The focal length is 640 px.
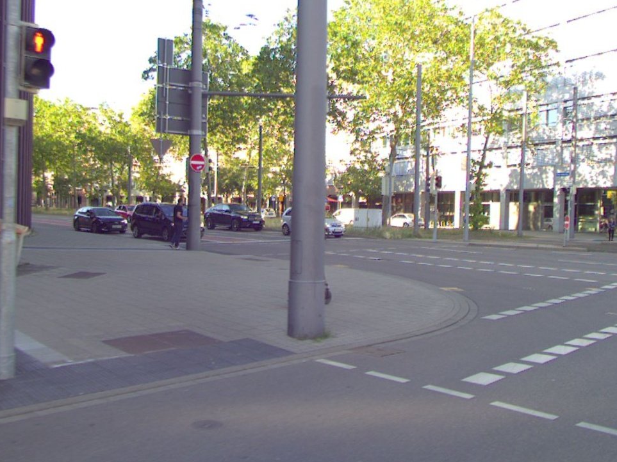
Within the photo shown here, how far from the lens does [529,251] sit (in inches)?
978

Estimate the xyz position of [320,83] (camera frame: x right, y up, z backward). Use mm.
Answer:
(131, 1783, -7989)

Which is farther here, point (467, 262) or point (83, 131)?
point (83, 131)

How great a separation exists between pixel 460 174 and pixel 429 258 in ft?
153

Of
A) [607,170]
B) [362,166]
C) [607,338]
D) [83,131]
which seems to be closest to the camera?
[607,338]

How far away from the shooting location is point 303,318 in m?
7.96

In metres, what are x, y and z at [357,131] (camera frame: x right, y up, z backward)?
(3.80, 7.58, -50.44)

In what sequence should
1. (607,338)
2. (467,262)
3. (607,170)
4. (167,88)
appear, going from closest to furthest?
(607,338)
(467,262)
(167,88)
(607,170)

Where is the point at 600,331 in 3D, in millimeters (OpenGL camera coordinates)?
(3875, -1296, -8839)

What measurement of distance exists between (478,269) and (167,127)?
11482 mm

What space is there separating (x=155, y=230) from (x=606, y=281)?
1946cm

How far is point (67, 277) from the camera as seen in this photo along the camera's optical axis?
39.4 feet

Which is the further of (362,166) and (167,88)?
(362,166)

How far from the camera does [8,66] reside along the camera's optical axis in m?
5.58

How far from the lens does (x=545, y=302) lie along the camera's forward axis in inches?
457

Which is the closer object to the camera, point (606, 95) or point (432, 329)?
point (432, 329)

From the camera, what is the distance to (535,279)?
15665 millimetres

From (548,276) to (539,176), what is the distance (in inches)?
1714

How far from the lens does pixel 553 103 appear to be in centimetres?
5612

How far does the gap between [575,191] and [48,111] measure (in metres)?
52.5

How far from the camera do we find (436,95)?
4337 centimetres

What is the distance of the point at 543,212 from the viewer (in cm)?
5999

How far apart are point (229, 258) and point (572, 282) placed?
893 centimetres
